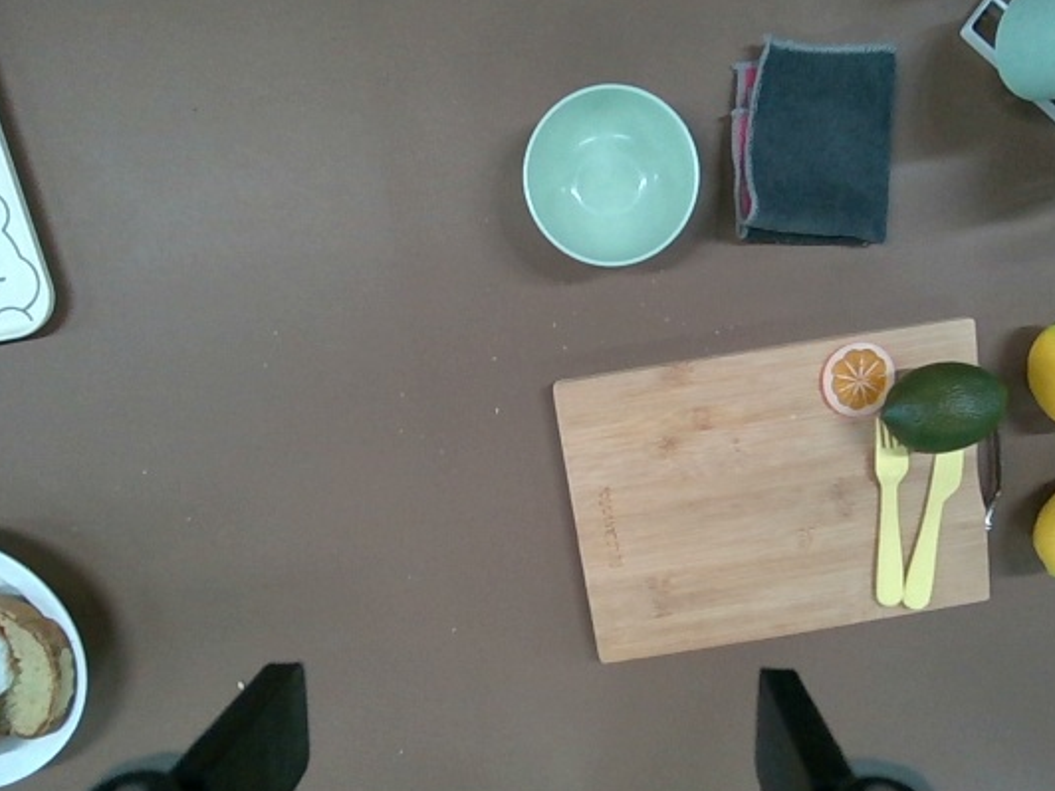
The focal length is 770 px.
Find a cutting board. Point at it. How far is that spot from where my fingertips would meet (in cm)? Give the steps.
Where the fingertips would meet: at (539, 687), depth ≈ 16.4 cm
Cutting board: at (724, 488), depth ≈ 60.6 cm
Forward = object depth − fingertip depth = 60.6 − 16.4 = 44.2 cm
Right of the fingertips ≈ 11.7 cm
Down from the fingertips ≈ 0.4 cm
Distance = √(forward² + right² + down²) = √(44.2² + 11.7² + 0.4²) = 45.7 cm
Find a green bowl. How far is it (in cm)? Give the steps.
Location: (609, 161)
Opposite edges: (611, 84), (611, 266)
Size in the image = 266 − 84 = 182 px
Actual size ≈ 12.2 cm
Distance = focal length × actual size ÷ size in the image = 770 × 12.2 ÷ 182 = 51.6 cm
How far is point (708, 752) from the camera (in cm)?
66.7
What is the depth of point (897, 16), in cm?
55.4
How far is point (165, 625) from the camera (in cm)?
63.4
